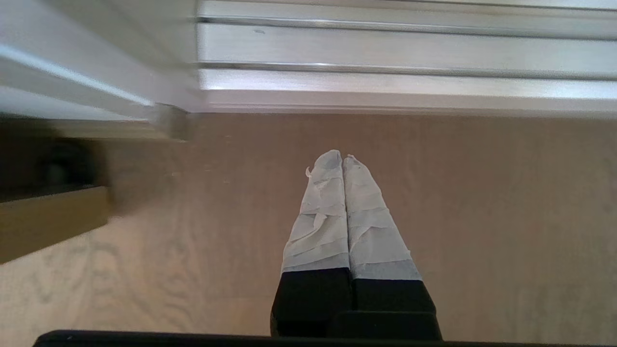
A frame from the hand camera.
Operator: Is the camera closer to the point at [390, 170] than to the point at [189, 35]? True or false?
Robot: False.
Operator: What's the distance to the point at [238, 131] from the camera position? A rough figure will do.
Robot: 36 centimeters.
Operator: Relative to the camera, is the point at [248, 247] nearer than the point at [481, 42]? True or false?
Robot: False.
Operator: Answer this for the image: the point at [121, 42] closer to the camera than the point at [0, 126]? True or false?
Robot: True.
